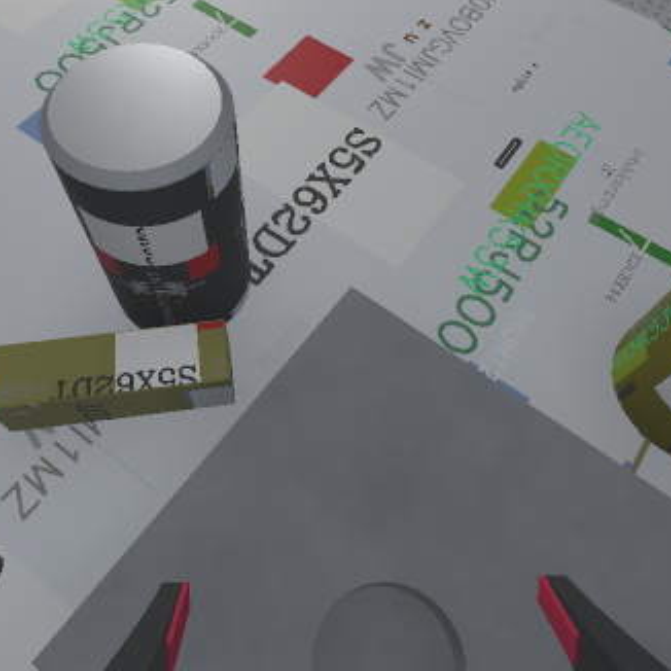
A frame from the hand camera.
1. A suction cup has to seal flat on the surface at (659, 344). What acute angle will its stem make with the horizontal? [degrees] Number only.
0
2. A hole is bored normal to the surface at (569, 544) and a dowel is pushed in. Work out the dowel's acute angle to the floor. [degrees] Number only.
90
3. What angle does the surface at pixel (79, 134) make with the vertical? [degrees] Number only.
90
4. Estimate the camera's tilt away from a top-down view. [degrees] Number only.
25
